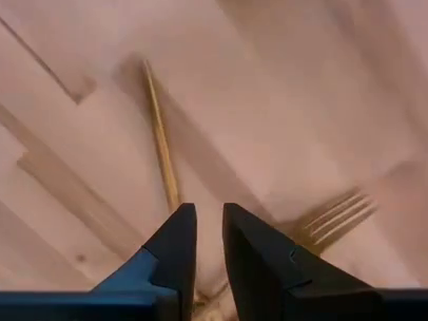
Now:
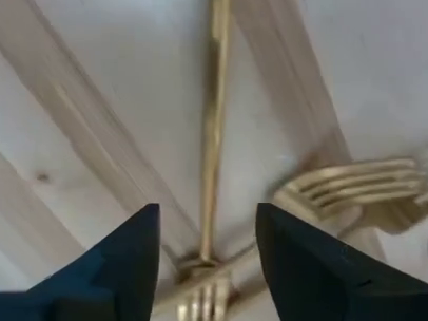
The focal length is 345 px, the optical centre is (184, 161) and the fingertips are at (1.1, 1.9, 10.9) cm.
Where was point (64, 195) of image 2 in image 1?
[97, 268]
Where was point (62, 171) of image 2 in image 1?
[92, 253]
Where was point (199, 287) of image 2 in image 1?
[200, 319]
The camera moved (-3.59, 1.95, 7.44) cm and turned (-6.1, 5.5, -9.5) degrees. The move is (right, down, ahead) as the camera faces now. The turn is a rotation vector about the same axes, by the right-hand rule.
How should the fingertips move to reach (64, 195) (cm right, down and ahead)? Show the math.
Match in image 1: (97, 268)
Lens distortion: small
With the camera's turn undone = (97, 268) rotated by (6.1, -5.5, 9.5) degrees = (50, 213)
Parallax in y = 213 − 195 = 18 px
Pixels from centre = 213 − 161 = 52 px
Depth = (focal length × move down − pixels from centre × move ahead) / parallax = (345 × 1.95 − 52 × 7.44) / 18 = (672.75 − 386.88) / 18 = 285.87 / 18 = 15.9 cm
Right of the camera = (x − centre x) × depth / focal length = (64 − 184) × 15.9 / 345 = -5.5 cm
Down from the camera = (y − centre y) × depth / focal length = (195 − 161) × 15.9 / 345 = 1.6 cm
Offset = (right, down, depth) − fingertips = (-5.5, 1.6, 15.9) − (1.1, 1.9, 10.9) = (-6.6, -0.3, 5.0) cm
Between the fingers? no
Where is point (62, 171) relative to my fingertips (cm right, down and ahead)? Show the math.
Match in image 1: (92, 253)
Lens distortion: small
With the camera's turn undone = (92, 253) rotated by (6.1, -5.5, 9.5) degrees = (47, 198)
Parallax in y = 198 − 171 = 27 px
Pixels from centre = 198 − 161 = 37 px
Depth = (focal length × move down − pixels from centre × move ahead) / parallax = (345 × 1.95 − 37 × 7.44) / 27 = (672.75 − 275.28) / 27 = 397.47 / 27 = 14.7 cm
Right of the camera = (x − centre x) × depth / focal length = (62 − 184) × 14.7 / 345 = -5.2 cm
Down from the camera = (y − centre y) × depth / focal length = (171 − 161) × 14.7 / 345 = 0.4 cm
Offset = (right, down, depth) − fingertips = (-5.2, 0.4, 14.7) − (1.1, 1.9, 10.9) = (-6.3, -1.5, 3.8) cm
Between the fingers? no
